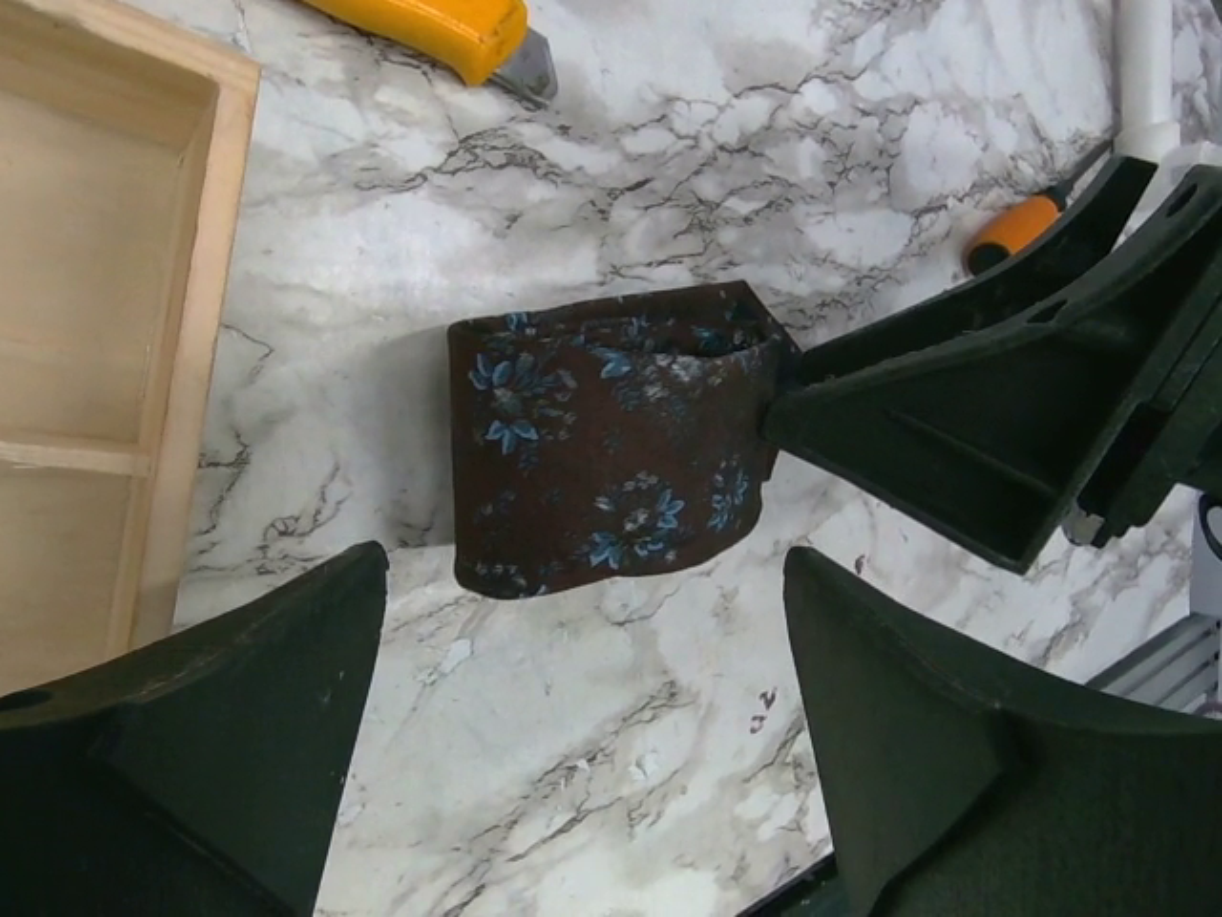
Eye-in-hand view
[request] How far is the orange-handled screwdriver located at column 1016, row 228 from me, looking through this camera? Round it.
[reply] approx. 15in
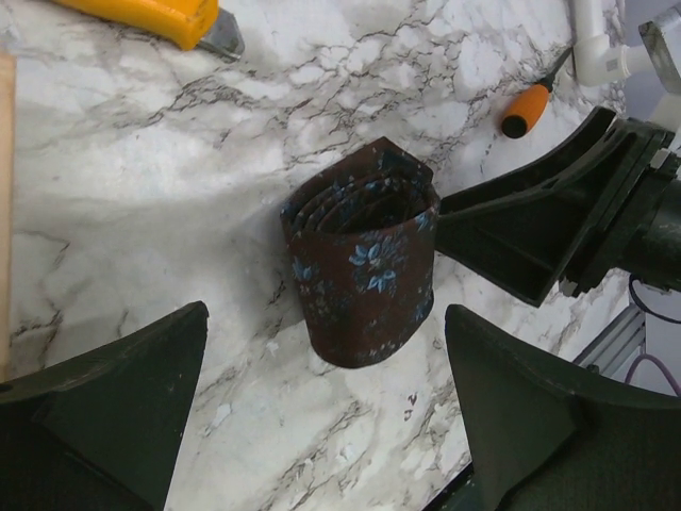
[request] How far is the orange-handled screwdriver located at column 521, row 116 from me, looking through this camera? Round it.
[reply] approx. 14in
